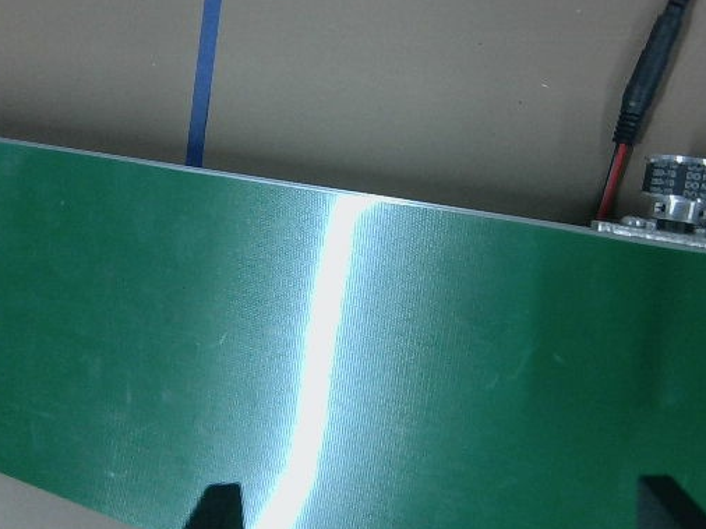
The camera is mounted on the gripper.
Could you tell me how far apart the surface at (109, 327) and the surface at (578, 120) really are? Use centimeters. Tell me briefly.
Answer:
The distance of the surface at (109, 327) from the surface at (578, 120) is about 21.1 centimeters.
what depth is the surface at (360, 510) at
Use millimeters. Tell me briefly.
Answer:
In this image, the depth of the surface at (360, 510) is roughly 233 millimeters.
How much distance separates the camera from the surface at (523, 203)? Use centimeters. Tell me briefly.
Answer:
The surface at (523, 203) sits 26.6 centimeters from the camera.
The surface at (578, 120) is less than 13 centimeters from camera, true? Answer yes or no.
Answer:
No.
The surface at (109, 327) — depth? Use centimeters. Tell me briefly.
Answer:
Seen from the camera, the surface at (109, 327) lies at a depth of 27.6 centimeters.
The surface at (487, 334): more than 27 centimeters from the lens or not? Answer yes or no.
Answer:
No.
